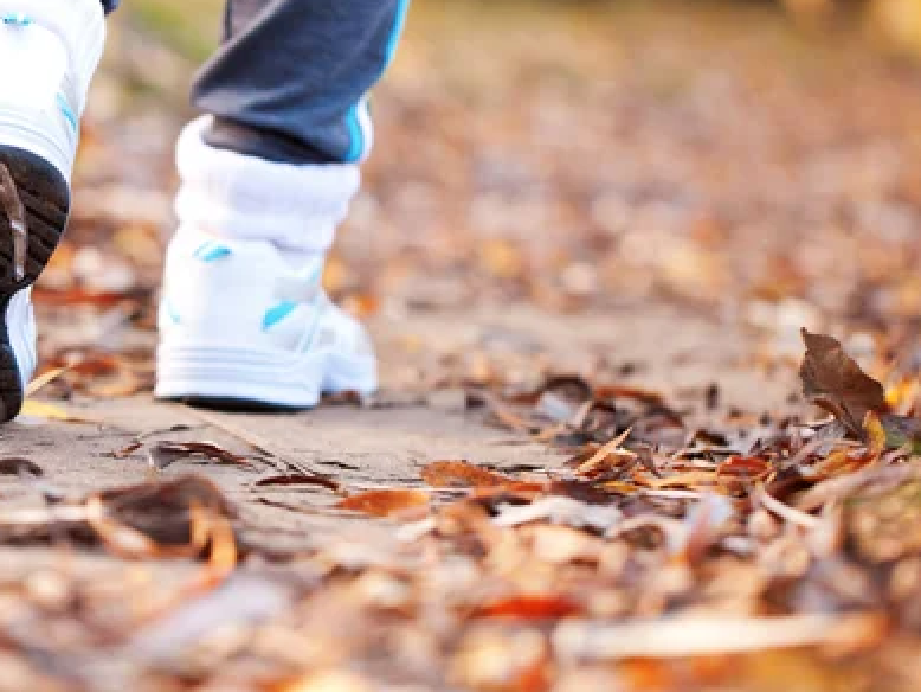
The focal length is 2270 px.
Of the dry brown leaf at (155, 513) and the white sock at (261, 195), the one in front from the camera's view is the dry brown leaf.
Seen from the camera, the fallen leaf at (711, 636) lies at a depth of 80.9 centimetres.
